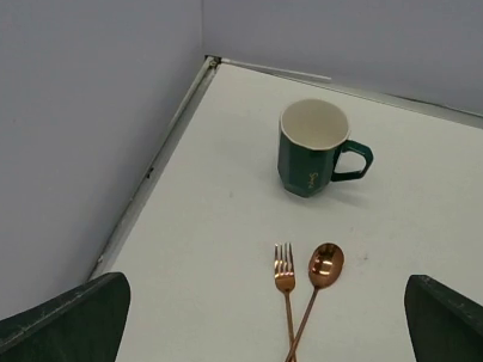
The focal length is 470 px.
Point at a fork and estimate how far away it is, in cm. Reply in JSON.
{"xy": [282, 252], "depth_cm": 57.0}
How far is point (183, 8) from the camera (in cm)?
64.1
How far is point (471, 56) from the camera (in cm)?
66.4
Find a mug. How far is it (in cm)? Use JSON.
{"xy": [315, 129], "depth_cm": 54.0}
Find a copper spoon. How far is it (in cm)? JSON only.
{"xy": [325, 267], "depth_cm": 54.3}
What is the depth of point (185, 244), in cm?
57.1
